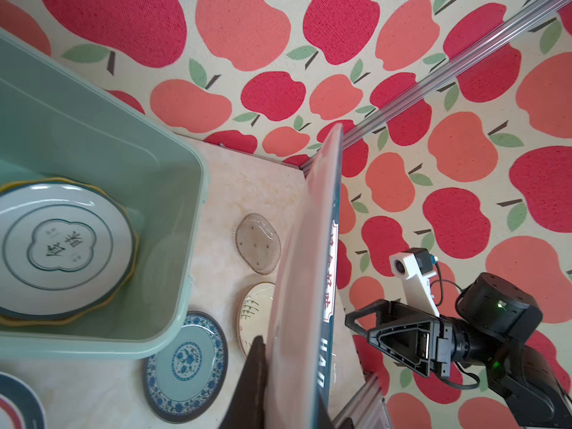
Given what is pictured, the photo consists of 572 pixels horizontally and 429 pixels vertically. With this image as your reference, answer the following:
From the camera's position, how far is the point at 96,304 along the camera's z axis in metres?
0.33

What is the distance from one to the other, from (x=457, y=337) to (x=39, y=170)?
0.64 m

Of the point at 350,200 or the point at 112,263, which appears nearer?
the point at 112,263

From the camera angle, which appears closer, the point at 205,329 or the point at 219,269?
the point at 205,329

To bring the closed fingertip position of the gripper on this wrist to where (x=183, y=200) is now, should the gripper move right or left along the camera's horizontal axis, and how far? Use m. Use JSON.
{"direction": "left", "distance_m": 0.146}

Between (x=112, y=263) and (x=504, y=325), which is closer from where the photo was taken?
(x=504, y=325)

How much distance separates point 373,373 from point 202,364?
25.50 inches

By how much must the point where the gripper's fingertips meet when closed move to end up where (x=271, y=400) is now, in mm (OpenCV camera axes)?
(1, -3, -31)

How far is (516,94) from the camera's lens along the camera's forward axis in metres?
0.61

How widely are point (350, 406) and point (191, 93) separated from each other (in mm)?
849

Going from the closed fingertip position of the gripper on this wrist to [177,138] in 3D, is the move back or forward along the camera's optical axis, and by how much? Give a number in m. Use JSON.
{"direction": "forward", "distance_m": 0.231}

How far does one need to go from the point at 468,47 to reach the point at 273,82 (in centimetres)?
53.4

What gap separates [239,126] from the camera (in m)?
0.65

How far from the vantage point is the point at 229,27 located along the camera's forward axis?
1.357 ft

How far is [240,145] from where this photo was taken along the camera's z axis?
0.73m

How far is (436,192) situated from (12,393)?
0.91 metres

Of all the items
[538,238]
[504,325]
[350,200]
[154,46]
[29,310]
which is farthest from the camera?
[350,200]

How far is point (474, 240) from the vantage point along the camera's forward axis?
661 millimetres

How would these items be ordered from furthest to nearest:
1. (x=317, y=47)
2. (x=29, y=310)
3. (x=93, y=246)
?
(x=317, y=47), (x=93, y=246), (x=29, y=310)

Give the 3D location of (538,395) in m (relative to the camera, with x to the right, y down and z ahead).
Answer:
(0.303, 0.203, 0.307)

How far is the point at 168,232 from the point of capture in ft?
1.12

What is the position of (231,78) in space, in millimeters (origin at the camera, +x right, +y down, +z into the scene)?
(-120, -276, 511)

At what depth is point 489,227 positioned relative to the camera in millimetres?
643

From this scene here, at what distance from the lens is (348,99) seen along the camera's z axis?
0.71 meters

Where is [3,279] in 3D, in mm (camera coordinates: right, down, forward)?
(-341, 73, 275)

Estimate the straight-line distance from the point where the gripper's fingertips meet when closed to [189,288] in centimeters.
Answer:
20.5

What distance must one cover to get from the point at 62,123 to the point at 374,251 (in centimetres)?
82.4
